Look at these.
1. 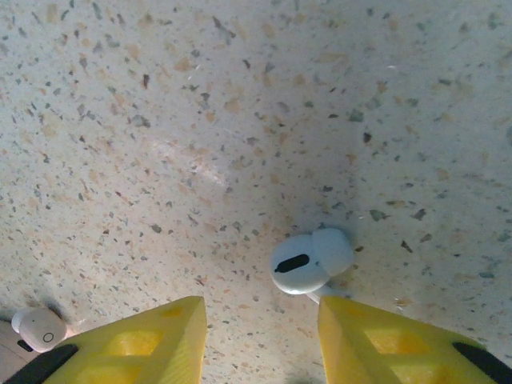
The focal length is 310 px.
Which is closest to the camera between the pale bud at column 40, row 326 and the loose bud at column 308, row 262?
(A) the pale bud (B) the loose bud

B

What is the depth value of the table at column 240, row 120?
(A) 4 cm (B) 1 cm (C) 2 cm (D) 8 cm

D

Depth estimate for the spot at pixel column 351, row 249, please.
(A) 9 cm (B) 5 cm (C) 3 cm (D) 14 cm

A

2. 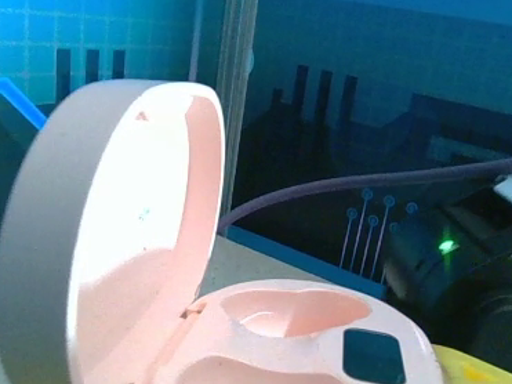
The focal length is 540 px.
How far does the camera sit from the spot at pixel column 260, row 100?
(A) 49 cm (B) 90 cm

B

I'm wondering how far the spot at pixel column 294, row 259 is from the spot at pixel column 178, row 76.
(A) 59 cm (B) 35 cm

B

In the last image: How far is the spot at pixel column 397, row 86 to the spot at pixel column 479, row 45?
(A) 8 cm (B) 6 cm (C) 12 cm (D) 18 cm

C

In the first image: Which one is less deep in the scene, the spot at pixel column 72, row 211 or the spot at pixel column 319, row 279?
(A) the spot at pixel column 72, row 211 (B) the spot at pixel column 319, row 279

B

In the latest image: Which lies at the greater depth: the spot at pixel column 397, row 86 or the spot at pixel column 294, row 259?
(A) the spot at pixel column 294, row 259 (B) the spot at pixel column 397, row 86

A

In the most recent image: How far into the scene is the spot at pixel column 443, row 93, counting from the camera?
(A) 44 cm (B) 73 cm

B

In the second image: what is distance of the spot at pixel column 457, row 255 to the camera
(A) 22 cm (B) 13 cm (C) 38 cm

A

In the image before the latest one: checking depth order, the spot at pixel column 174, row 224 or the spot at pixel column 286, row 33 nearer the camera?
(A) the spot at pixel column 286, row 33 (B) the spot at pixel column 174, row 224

A

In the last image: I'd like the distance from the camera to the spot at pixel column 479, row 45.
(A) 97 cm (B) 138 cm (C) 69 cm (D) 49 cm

C

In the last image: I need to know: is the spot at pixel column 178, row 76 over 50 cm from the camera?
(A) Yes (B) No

A

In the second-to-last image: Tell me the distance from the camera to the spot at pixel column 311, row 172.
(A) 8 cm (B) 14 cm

A

